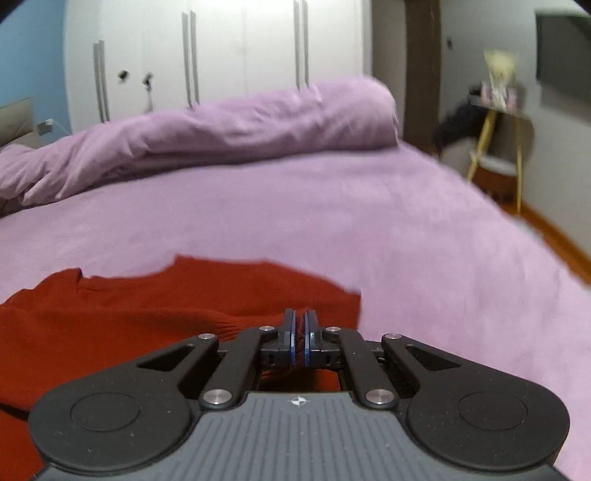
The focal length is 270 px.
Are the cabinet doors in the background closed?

Yes, they appear closed.

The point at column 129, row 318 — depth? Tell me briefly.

I'd say 0.21 m.

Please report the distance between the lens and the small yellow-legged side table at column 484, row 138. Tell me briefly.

1.41 m.

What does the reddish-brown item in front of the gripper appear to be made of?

It appears to be made of soft fabric.

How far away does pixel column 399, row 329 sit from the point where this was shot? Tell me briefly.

It's 0.21 m away.

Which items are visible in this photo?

A bed with purple bedding, a reddish-brown garment or cloth, a robot gripper, white cabinets, and a small side table are visible.

